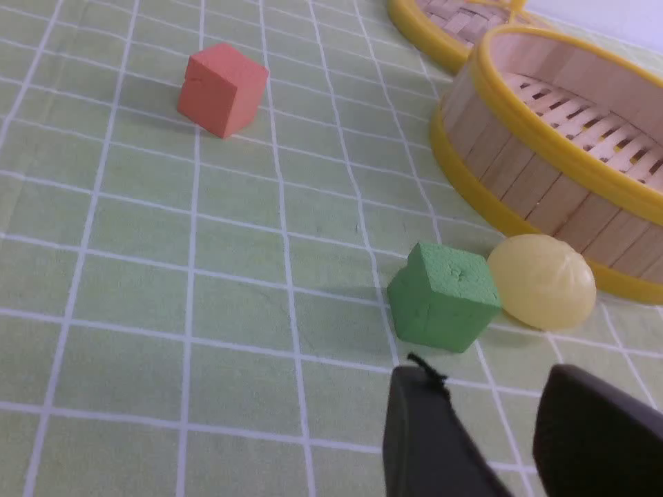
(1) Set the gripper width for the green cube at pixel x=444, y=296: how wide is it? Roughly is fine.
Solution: Around 5 cm
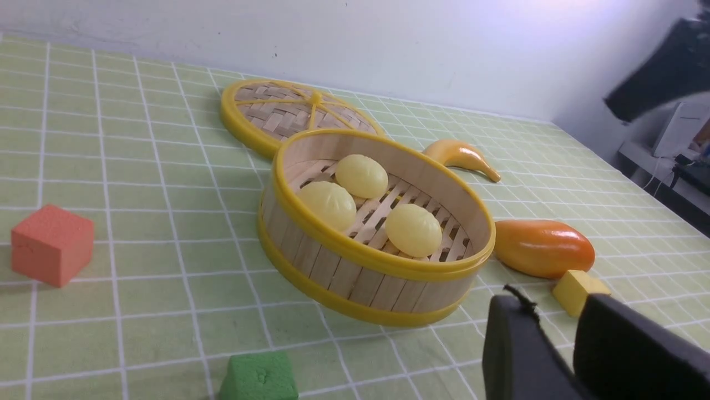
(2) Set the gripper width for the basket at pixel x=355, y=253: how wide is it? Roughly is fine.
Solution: Around 19 cm
